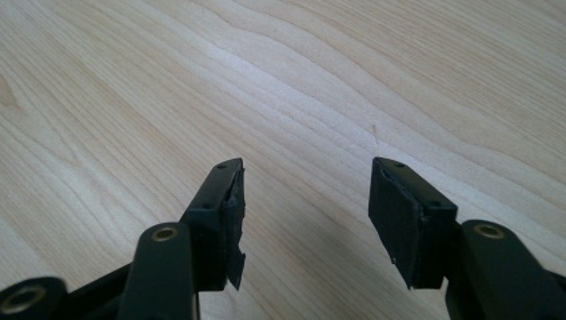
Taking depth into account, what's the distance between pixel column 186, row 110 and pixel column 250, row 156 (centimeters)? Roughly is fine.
4 centimeters
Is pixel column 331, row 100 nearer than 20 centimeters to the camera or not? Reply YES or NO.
YES
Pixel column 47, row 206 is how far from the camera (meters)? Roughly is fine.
0.13 meters
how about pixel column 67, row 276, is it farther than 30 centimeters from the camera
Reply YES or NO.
NO
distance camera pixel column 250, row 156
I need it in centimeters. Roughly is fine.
14 centimeters
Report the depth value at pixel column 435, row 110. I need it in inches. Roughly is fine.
6 inches
